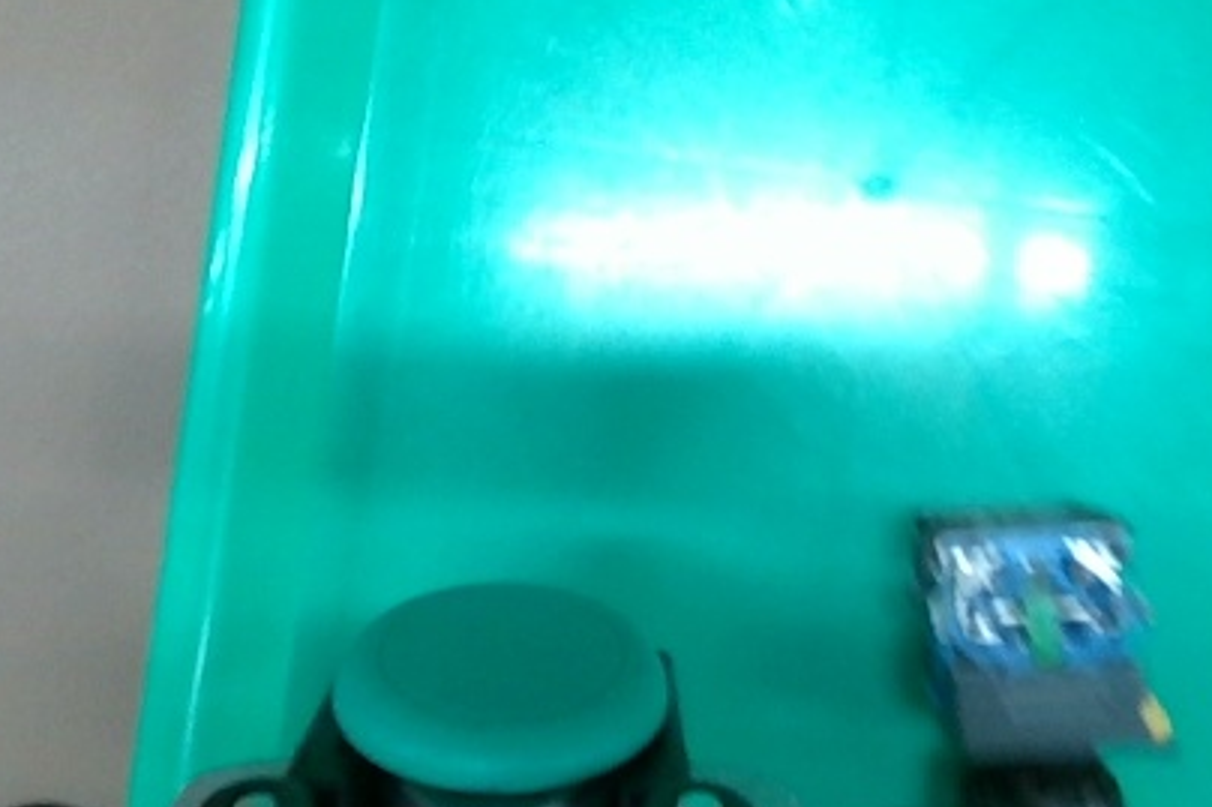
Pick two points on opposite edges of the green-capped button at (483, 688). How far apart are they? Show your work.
True span ≈ 3.7 cm
Edge pixels: (334, 688), (664, 688)
Span in the image = 664 − 334 = 330 px
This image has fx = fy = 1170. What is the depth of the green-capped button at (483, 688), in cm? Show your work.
Depth = focal length × true span ÷ span in the image = 1170 × 3.7 ÷ 330 = 13.1 cm
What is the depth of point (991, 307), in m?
0.23
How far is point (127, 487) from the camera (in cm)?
24.7
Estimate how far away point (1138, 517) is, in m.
0.23
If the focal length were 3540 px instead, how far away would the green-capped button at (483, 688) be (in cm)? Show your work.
Depth = focal length × true span ÷ span in the image = 3540 × 3.7 ÷ 330 = 39.7 cm
